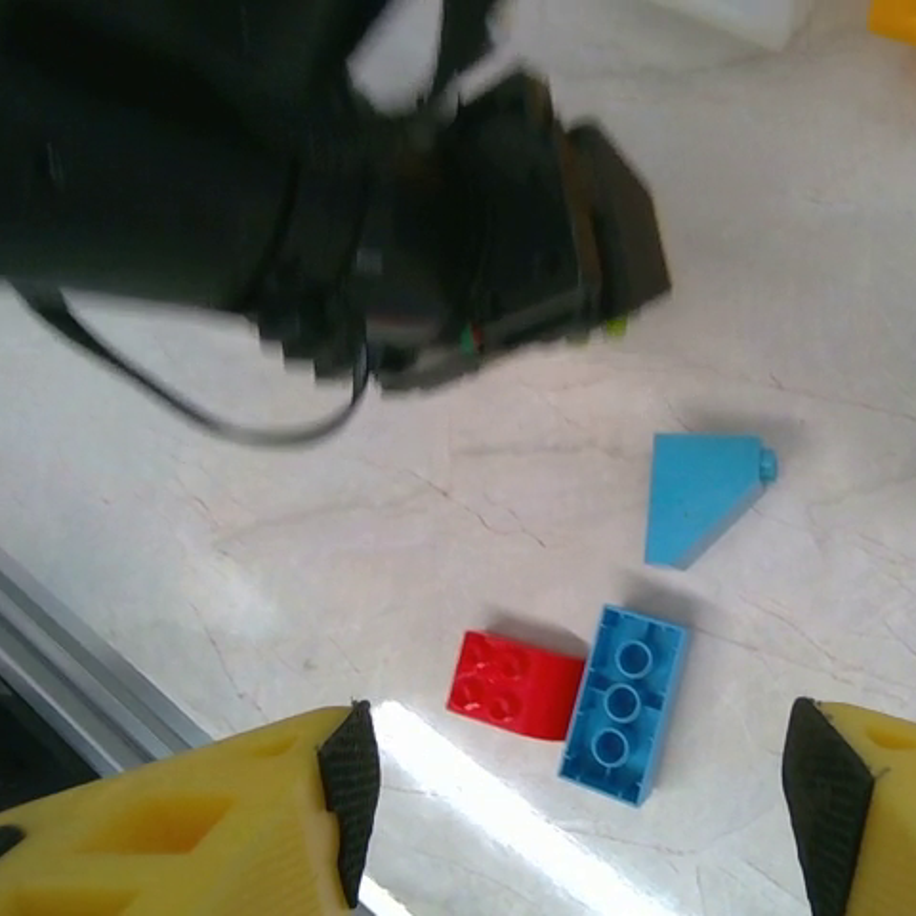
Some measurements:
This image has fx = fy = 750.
> Scanning the photo bottom row first and moving up, which gets encountered earlier, the blue wedge or the red brick located at 518,682?
the red brick
> In the picture, if the blue wedge slid a little to the left, would the sideways gap between the blue wedge and the red brick located at 518,682 widen?
no
> If this picture were rotated 90 degrees clockwise, which of the red brick located at 518,682 or the blue wedge would be further left?
the red brick
> If the arm jogs its gripper a bit to the right in the camera image, does that move it away from or toward the blue wedge?
toward
